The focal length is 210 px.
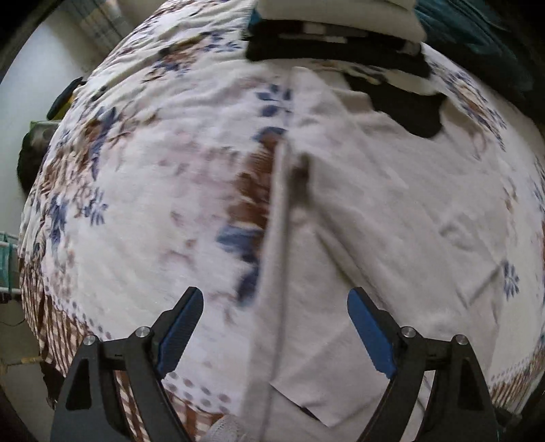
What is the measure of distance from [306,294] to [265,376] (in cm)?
7.4

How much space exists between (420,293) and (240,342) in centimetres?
14.7

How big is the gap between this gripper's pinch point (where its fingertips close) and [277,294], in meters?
0.017

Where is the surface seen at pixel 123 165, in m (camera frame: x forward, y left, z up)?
(0.181, 0.168, 0.072)

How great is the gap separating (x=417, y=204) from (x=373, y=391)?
165 millimetres

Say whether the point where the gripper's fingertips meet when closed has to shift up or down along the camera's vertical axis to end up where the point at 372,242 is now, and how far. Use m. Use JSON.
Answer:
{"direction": "up", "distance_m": 0.025}

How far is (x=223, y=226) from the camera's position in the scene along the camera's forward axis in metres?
0.156

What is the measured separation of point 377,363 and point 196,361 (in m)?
0.138

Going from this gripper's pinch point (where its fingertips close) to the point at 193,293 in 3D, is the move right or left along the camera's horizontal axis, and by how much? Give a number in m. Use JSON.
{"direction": "left", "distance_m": 0.042}

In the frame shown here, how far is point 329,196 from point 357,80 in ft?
0.524

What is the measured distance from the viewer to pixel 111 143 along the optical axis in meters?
0.193

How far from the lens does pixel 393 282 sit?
134 mm

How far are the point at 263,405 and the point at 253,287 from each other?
105 mm

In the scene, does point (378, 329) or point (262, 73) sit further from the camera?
point (262, 73)

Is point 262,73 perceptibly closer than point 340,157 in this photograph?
No

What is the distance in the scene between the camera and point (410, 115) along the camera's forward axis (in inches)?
6.52

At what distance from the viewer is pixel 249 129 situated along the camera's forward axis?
17.4 cm

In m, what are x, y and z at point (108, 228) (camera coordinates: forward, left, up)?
(0.167, 0.172, 0.001)

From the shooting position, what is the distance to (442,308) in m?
0.125

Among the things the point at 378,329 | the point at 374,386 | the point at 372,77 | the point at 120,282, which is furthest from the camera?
the point at 372,77

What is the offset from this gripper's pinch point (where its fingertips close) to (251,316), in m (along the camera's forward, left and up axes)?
(0.011, 0.015, -0.028)

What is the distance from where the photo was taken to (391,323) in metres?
0.073

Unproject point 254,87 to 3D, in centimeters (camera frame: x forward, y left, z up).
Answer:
(18.7, 2.1, 15.4)

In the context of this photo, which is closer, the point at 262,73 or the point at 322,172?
the point at 322,172

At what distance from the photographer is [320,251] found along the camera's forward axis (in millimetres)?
147

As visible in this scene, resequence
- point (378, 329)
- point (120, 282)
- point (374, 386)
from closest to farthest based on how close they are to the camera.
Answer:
point (378, 329) → point (374, 386) → point (120, 282)

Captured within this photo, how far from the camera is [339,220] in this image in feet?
0.488
